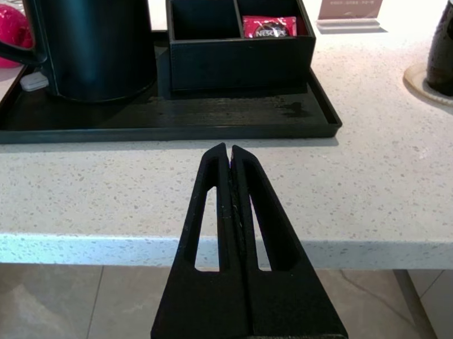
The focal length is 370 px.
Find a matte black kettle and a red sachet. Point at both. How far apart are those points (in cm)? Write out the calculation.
Matte black kettle: at (85, 4), depth ≈ 34.6 cm
Red sachet: at (260, 26), depth ≈ 45.2 cm
Gap across the image ≈ 18.7 cm
Depth gap = 45.2 − 34.6 = 10.6 cm
Distance = √(gap across the image² + depth gap²) = √(18.7² + 10.6²) = 21.5 cm
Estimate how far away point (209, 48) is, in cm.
40.0
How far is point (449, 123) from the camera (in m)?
0.40
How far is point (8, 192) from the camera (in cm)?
32.4
